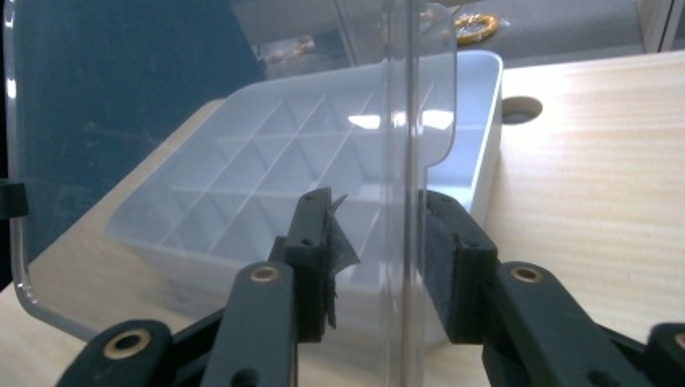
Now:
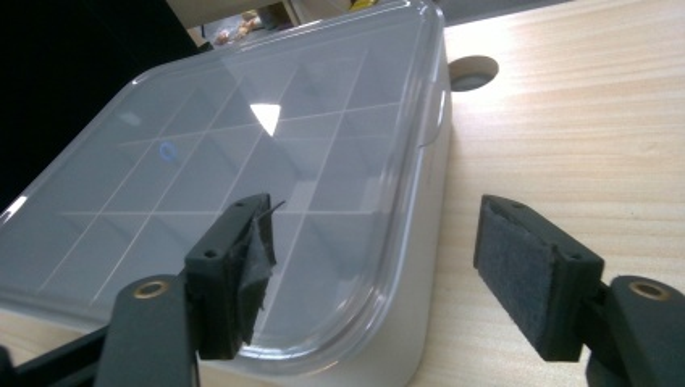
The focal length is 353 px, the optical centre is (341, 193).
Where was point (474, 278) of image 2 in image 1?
hidden
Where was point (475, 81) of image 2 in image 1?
[521, 117]
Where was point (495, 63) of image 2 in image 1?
[540, 104]
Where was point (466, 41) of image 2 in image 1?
[518, 83]
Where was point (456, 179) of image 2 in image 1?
[499, 194]
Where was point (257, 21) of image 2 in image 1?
[310, 45]
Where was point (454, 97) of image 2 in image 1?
[504, 128]
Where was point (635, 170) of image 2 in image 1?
[652, 199]
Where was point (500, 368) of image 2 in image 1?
hidden
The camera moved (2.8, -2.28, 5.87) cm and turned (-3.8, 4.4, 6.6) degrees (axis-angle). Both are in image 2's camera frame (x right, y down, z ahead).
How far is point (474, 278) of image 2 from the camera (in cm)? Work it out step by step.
Match in image 1: hidden, so can't triangulate
Estimated depth: about 19.3 cm
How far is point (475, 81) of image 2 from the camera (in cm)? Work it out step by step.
Match in image 1: (521, 117)
Lens distortion: small
Without the rotation = (521, 117) rotated by (3.8, -4.4, -6.6) degrees = (480, 77)
Shift in x = 480 - 475 = 5 px, too small to triangulate
Estimated depth: about 30.8 cm
